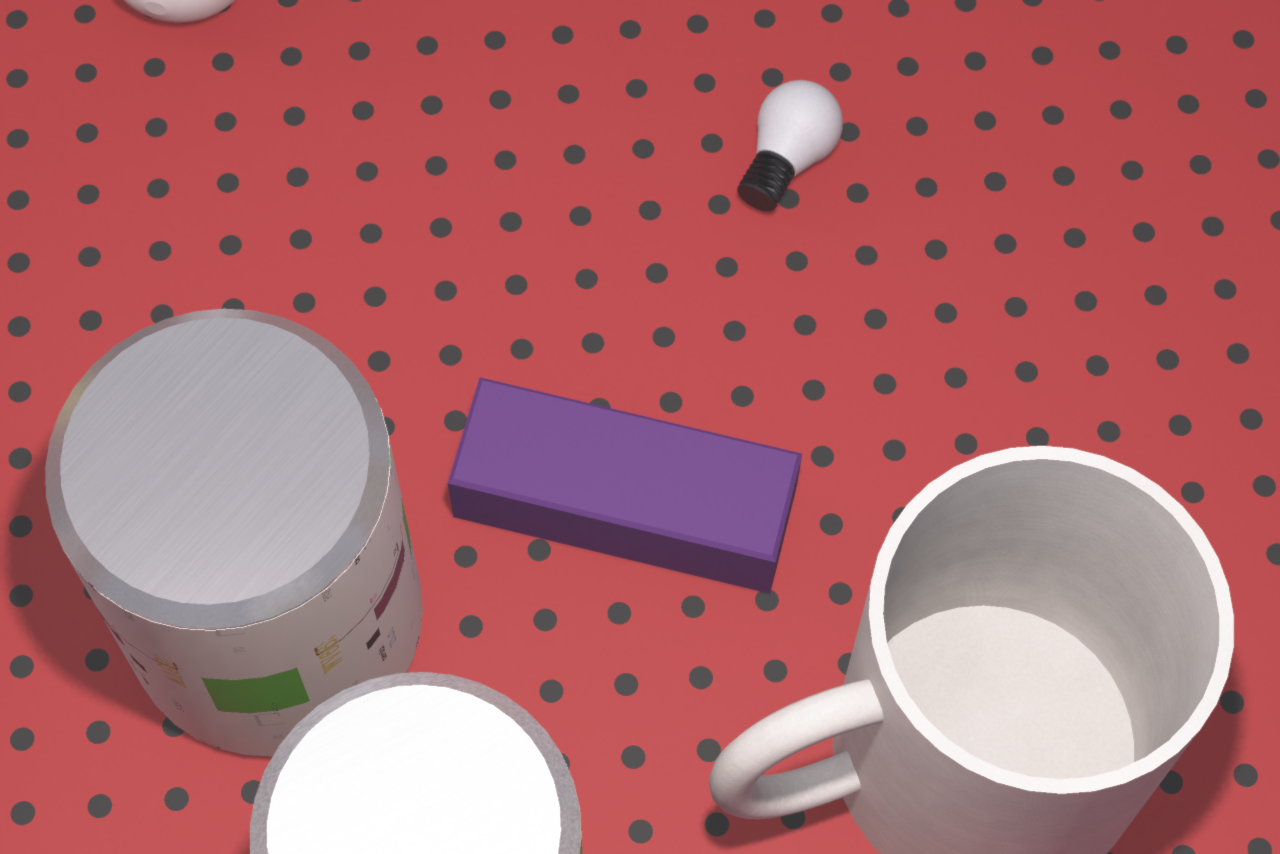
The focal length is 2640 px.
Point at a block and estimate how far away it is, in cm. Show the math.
Position in the image: (624, 484)
Edges: (459, 444), (787, 524)
Apparent span = √((787 − 459)² + (524 − 444)²) = 338 px
True span ≈ 8.4 cm
Depth = focal length × true span ÷ apparent span = 2640 × 8.4 ÷ 338 = 65.6 cm
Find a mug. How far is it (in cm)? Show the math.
Position in the image: (1012, 663)
Edges: (868, 593), (1145, 802)
Apparent span = √((1145 − 868)² + (802 − 593)²) = 347 px
True span ≈ 7.8 cm
Depth = focal length × true span ÷ apparent span = 2640 × 7.8 ÷ 347 = 59.3 cm
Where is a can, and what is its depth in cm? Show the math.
Position in the image: (236, 522)
Edges: (96, 606), (388, 437)
Apparent span = √((388 − 96)² + (606 − 437)²) = 337 px
True span ≈ 7.2 cm
Depth = focal length × true span ÷ apparent span = 2640 × 7.2 ÷ 337 = 56.4 cm
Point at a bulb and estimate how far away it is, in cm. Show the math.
Position in the image: (790, 140)
Edges: (738, 185), (830, 92)
Apparent span = √((830 − 738)² + (185 − 92)²) = 131 px
True span ≈ 3.5 cm
Depth = focal length × true span ÷ apparent span = 2640 × 3.5 ÷ 131 = 70.5 cm
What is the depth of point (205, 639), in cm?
56.1
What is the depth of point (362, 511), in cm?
56.1
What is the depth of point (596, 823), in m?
0.646
